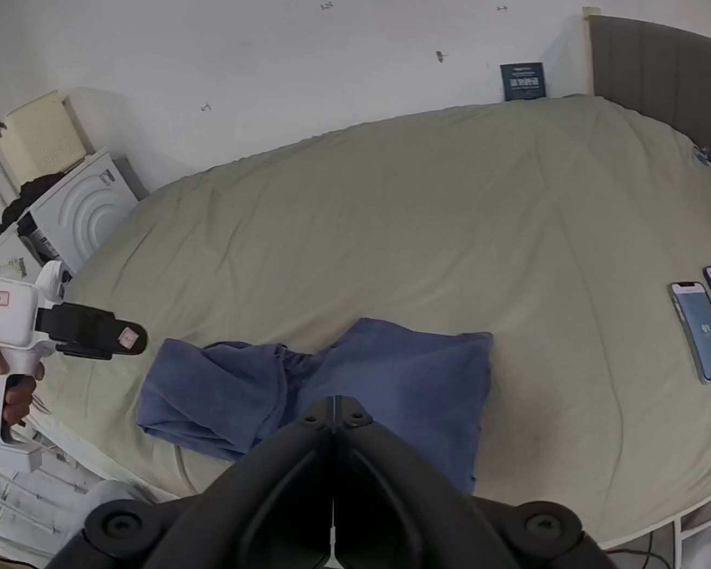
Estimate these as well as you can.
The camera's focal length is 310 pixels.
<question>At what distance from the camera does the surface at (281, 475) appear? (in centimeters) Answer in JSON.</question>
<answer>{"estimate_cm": 6.4}</answer>
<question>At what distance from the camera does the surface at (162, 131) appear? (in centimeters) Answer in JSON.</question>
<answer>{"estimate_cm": 117.4}</answer>
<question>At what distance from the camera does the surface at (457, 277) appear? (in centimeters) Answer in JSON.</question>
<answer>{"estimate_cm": 39.0}</answer>
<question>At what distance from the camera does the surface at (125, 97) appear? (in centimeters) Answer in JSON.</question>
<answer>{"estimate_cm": 103.1}</answer>
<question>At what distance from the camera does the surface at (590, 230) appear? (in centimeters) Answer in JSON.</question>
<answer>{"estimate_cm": 37.2}</answer>
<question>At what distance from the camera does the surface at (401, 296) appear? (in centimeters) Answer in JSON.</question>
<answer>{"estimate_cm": 39.3}</answer>
